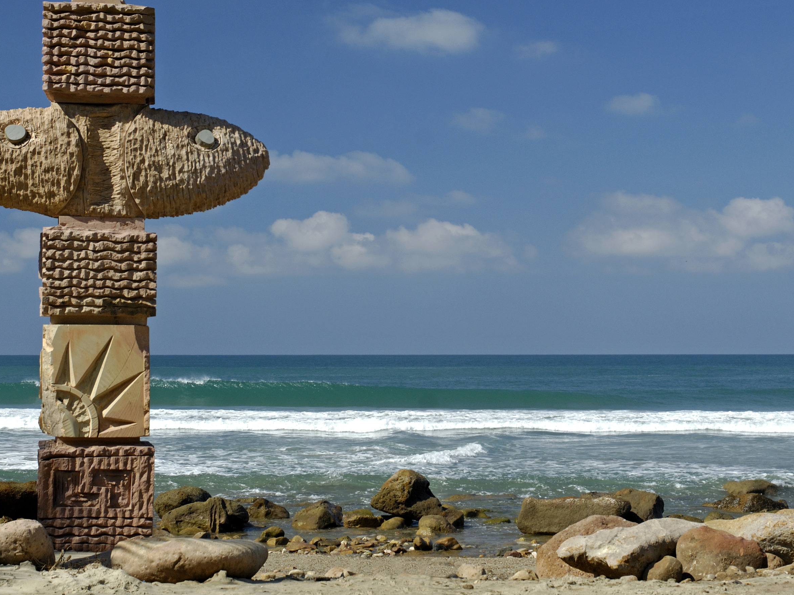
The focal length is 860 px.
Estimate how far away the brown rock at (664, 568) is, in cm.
689.8
